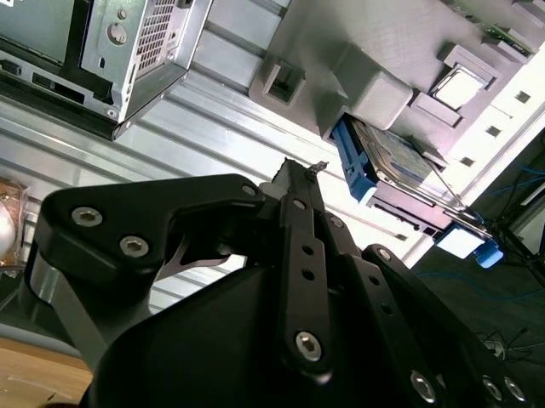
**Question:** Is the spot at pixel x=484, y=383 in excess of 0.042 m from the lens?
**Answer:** yep

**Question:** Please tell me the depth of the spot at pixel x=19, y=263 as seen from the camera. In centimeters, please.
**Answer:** 46.7 cm

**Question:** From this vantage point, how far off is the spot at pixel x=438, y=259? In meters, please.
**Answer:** 1.513 m

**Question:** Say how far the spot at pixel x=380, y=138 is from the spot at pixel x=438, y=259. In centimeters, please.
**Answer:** 142.0 cm

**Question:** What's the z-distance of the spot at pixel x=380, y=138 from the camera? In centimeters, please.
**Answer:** 29.5 cm

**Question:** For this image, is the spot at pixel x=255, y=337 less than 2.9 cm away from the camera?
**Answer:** nope

